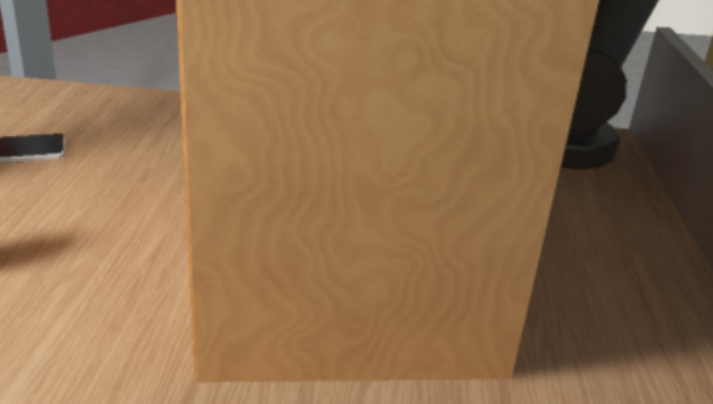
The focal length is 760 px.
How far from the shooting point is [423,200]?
59.1 cm

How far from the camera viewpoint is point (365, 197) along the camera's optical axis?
1.913 ft

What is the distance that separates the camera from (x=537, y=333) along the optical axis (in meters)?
0.754

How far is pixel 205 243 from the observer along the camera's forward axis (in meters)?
0.585

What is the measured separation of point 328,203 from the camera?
1.909ft

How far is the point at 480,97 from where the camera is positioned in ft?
1.824

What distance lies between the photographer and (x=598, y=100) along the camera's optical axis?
105.2 cm

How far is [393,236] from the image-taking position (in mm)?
603

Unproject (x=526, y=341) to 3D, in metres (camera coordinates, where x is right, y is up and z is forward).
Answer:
(0.161, -0.134, 0.741)

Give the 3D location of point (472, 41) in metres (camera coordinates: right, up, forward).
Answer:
(0.079, 0.109, 0.535)

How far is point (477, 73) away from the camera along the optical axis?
547 millimetres
